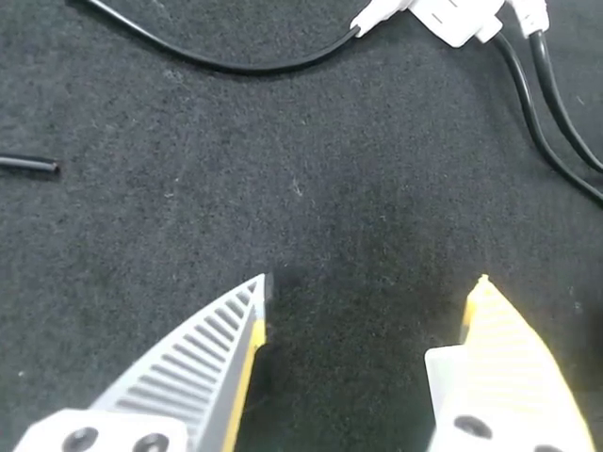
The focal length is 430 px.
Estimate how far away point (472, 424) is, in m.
0.072
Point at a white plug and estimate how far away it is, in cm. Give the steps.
Location: (455, 21)
Edges: (424, 24), (501, 24)
Size in pixels = 501 - 424 = 77 px
Actual size ≈ 3.7 cm
Depth = focal length * actual size / size in pixels = 430 * 3.7 / 77 = 20.7 cm
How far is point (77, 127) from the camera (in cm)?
15.2
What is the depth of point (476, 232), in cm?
20.5
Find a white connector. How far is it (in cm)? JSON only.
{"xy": [532, 14], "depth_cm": 19.1}
